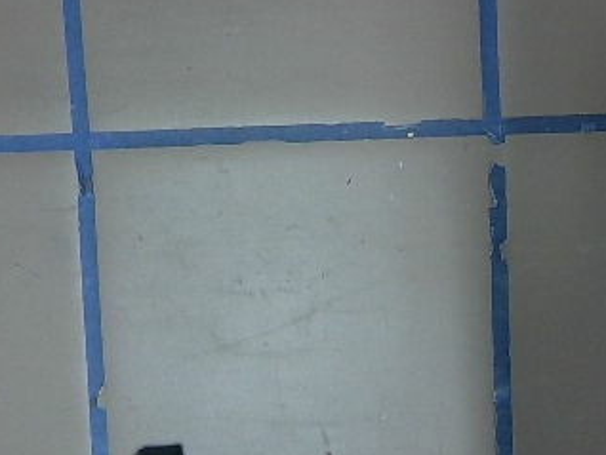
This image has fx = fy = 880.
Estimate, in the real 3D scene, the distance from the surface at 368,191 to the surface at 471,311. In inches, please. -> 3.6
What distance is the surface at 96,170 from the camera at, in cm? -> 52.6
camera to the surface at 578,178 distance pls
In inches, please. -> 19.3
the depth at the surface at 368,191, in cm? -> 50.7
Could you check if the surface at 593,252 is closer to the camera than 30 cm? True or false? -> false
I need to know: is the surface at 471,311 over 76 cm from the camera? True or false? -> false
